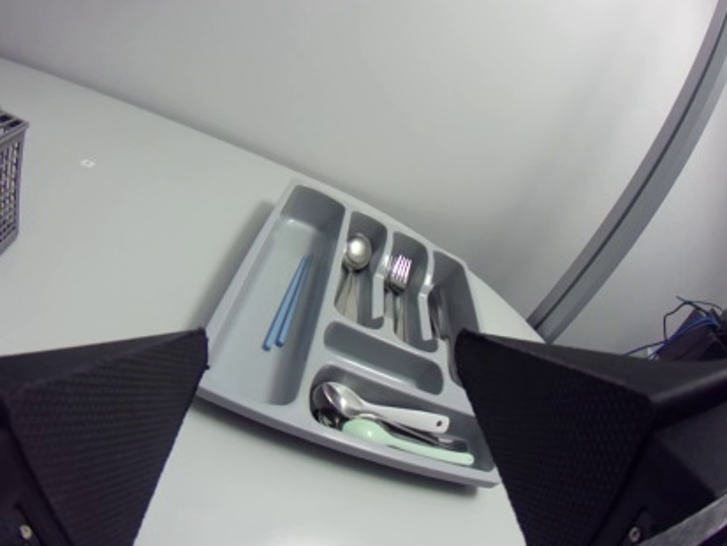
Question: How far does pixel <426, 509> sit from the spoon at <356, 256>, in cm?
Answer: 33.5cm.

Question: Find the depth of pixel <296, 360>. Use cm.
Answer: 34.3cm.

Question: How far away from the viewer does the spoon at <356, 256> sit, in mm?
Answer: 535mm.

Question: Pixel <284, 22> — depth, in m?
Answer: 0.575m.

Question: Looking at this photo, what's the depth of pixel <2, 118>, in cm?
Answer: 20.8cm.

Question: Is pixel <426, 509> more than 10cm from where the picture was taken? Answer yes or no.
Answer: Yes.

